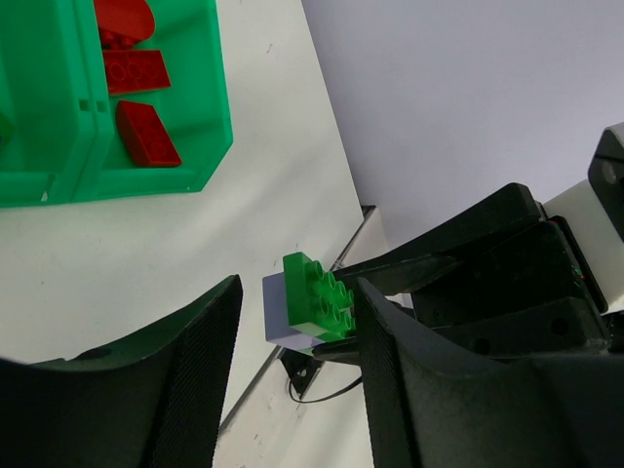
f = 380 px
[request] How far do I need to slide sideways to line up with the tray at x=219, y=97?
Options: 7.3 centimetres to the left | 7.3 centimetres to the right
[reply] 7.3 centimetres to the left
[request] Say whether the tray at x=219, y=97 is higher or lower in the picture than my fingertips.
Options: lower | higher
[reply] higher
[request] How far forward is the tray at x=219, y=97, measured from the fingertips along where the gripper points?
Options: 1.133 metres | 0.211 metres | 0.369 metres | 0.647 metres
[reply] 0.211 metres
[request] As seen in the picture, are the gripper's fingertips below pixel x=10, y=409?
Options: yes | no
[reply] no
